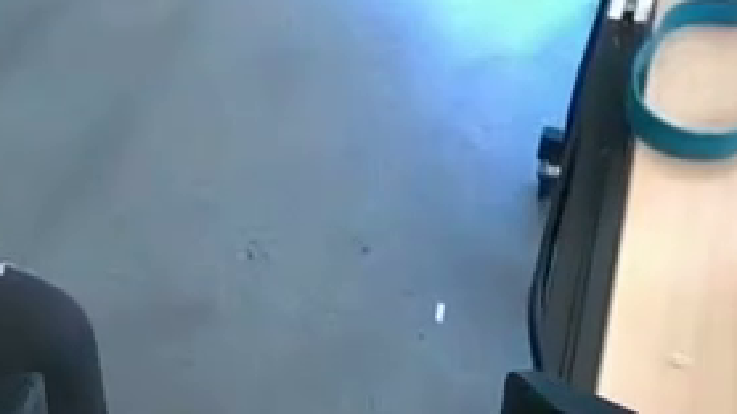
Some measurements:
1. For pixel column 306, row 370 and pixel column 234, row 160, which is farther from the camera?
Pixel column 234, row 160 is further.
2. what depth is pixel column 335, row 65 at
Looks like 1.76 meters.
3. Pixel column 141, row 200 — depth?
It's about 1.53 meters away.
4. Is pixel column 338, row 322 less than 0.7 meters out from the lens?
no
5. is pixel column 449, row 274 closer than 3.1 meters to the camera
yes
6. At what distance from the camera does pixel column 263, row 378 appear?
Somewhere near 1.29 meters.
